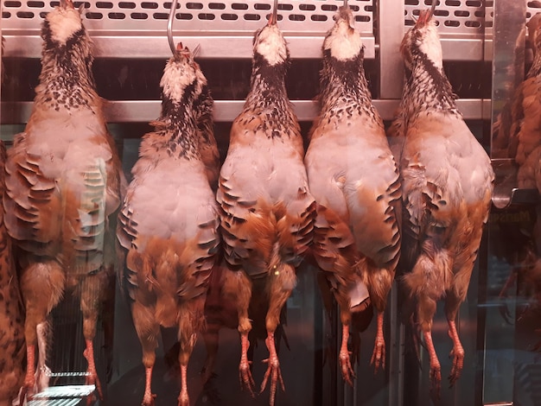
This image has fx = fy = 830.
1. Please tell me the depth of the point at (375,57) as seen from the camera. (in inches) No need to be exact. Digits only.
38
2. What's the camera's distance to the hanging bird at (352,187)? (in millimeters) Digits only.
871
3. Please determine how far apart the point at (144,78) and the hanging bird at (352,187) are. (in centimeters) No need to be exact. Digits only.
27
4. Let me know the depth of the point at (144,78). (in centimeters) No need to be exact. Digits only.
95
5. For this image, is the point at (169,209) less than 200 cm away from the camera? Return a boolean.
true
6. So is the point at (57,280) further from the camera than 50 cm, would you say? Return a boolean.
true
